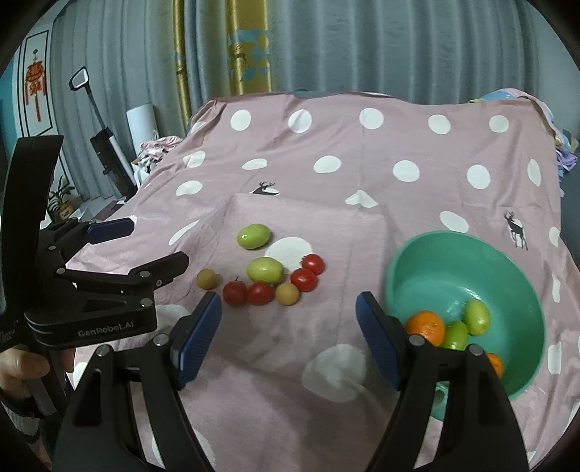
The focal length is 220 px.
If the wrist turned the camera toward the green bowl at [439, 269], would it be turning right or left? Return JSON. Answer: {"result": "right"}
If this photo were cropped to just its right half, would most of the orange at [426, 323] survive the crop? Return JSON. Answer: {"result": "yes"}
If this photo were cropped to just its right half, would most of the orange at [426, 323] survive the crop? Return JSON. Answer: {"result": "yes"}
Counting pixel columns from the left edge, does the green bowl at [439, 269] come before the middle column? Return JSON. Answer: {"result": "no"}
